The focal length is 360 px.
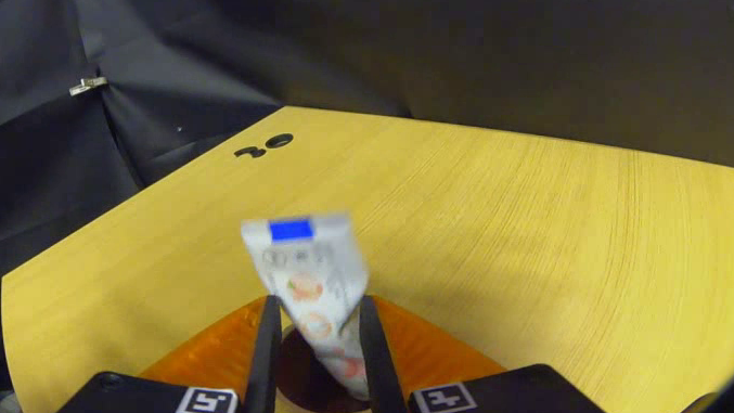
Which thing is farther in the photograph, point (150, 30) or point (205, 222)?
point (150, 30)

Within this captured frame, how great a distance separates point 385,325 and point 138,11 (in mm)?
914

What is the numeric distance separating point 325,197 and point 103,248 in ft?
1.216

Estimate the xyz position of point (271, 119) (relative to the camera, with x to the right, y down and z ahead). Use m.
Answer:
(-0.201, -0.207, 0.697)

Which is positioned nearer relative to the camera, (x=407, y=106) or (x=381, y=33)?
(x=381, y=33)

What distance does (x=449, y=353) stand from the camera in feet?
0.346

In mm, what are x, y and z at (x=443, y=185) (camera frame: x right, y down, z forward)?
(90, -25, 399)

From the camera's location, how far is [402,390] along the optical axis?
0.286ft

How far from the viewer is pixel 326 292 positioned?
5.70 inches

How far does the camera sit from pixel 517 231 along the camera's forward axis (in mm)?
316

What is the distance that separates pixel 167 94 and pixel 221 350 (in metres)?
0.837

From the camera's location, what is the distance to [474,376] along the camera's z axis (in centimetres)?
8.9

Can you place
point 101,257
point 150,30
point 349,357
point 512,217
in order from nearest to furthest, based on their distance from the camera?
1. point 349,357
2. point 512,217
3. point 101,257
4. point 150,30

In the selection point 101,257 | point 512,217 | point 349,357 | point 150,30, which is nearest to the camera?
point 349,357

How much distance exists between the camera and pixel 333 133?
574 millimetres

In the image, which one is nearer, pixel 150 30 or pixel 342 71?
pixel 342 71

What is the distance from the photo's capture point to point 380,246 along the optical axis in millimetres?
345

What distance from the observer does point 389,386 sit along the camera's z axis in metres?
0.090

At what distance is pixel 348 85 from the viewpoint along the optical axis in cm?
54.9

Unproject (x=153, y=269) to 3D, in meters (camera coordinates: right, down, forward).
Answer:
(-0.267, 0.104, 0.382)

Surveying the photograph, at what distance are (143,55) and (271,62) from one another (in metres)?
0.395

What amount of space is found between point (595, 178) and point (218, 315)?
0.432 metres

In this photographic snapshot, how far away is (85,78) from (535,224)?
1.106m
